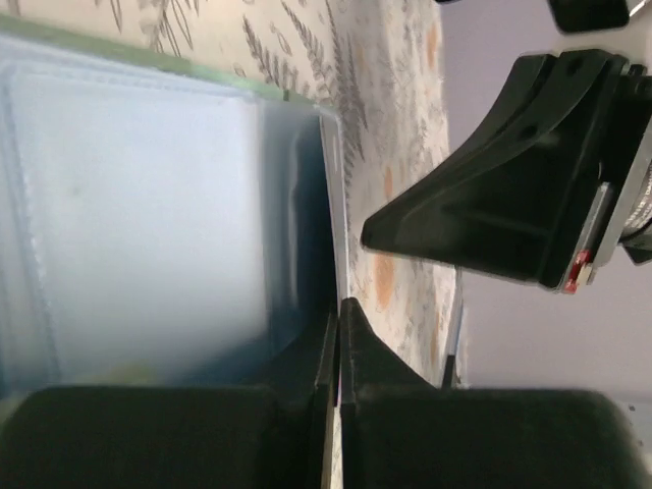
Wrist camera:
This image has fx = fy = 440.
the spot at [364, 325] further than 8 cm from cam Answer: yep
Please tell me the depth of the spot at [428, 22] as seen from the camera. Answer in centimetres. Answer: 42.4 cm
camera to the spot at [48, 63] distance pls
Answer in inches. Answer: 2.6 in
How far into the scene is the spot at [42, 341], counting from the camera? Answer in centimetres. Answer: 6.6 cm
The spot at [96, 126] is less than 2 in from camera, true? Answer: nope
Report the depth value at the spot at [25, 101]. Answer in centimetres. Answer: 6.4 cm
